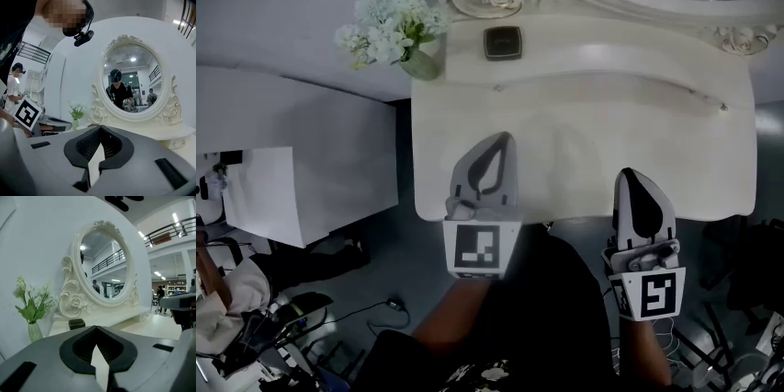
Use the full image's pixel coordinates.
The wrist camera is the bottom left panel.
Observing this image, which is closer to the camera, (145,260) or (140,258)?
(140,258)

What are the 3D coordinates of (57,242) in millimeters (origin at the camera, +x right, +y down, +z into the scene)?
(-234, -310, 278)

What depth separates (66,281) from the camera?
283mm

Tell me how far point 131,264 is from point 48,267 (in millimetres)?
645

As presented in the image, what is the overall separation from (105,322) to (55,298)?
0.24 meters

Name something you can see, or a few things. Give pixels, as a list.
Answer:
- oval mirror [101, 268]

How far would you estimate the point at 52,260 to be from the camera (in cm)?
27.8

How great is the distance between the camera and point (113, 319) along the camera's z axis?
31.8 cm

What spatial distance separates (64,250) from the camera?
0.30 m

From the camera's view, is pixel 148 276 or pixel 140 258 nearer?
pixel 140 258

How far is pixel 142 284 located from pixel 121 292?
36.9 cm

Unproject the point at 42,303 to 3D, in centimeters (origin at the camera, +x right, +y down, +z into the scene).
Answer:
(-20.9, 3.4, 19.2)

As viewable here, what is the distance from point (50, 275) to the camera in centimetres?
27.6

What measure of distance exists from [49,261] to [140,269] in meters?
0.83

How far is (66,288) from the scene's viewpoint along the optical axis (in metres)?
0.28

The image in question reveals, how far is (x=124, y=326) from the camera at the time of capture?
391mm

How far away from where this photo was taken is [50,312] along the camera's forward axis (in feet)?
0.87

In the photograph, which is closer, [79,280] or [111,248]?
[79,280]
